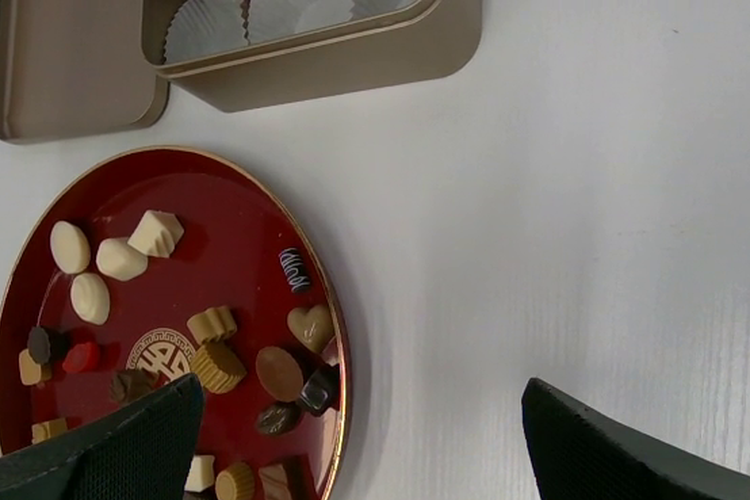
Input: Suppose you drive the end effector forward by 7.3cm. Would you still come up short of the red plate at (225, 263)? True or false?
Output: true
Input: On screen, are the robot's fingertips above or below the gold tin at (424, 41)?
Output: The robot's fingertips appear below the gold tin at (424, 41) in the photo.
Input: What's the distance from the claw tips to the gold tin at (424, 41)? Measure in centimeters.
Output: The fingertips are 18.9cm from the gold tin at (424, 41).
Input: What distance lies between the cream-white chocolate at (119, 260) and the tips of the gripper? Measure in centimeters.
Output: 27.3cm in a straight line.
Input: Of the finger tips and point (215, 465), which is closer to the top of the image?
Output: The finger tips are nearer the top of the image than point (215, 465).
